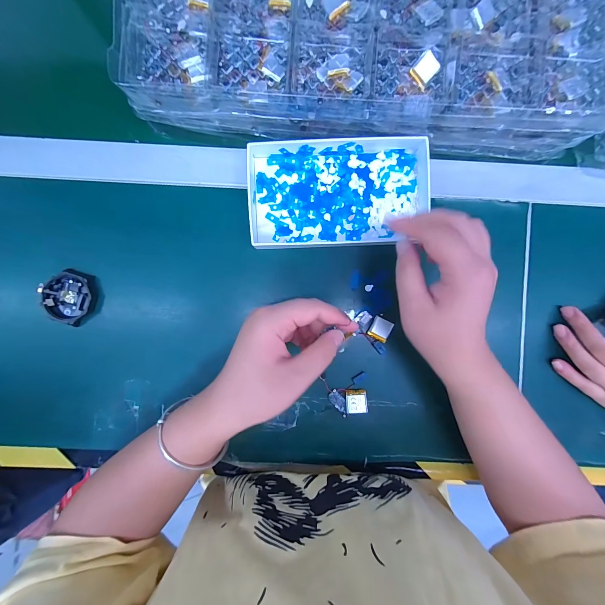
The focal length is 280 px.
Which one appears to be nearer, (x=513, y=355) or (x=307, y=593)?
(x=307, y=593)

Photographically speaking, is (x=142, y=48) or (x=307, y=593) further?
(x=142, y=48)

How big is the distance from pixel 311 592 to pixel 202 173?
0.59 metres

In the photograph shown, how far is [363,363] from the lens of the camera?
295 mm

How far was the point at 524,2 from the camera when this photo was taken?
249mm

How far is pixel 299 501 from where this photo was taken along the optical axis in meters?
0.25

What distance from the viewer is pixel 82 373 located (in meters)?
0.30

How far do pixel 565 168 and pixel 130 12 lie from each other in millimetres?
448

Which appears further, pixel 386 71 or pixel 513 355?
pixel 513 355

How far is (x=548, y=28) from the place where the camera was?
0.815ft

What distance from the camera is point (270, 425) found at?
11.62 inches

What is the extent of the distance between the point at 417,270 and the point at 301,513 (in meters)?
0.23

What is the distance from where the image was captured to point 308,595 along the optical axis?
0.18 m

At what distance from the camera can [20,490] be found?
1.486 feet

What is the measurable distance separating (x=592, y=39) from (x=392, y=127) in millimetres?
180

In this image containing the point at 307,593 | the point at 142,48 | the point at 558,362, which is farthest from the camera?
the point at 558,362

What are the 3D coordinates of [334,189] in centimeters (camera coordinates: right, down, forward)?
(3.3, -11.7, 28.7)

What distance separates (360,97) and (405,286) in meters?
0.18

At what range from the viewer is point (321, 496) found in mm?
247

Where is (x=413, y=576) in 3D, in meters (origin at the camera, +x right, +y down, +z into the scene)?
(0.073, 0.180, 0.182)

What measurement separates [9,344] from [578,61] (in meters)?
0.62

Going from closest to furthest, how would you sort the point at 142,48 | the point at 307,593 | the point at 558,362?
the point at 307,593, the point at 142,48, the point at 558,362

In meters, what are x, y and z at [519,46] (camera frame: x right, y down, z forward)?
(0.194, -0.230, 0.248)
